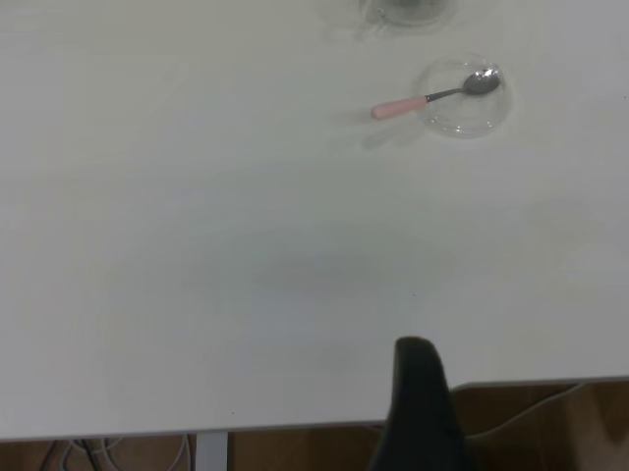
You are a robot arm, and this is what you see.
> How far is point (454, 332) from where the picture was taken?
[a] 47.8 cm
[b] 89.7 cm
a
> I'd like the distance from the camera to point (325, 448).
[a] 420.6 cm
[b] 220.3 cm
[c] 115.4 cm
c
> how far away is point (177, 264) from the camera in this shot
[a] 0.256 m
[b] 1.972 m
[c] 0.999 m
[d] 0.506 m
d
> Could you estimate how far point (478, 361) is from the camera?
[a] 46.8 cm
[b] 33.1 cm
a
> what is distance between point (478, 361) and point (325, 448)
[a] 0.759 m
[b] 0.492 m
a
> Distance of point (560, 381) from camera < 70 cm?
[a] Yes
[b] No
a
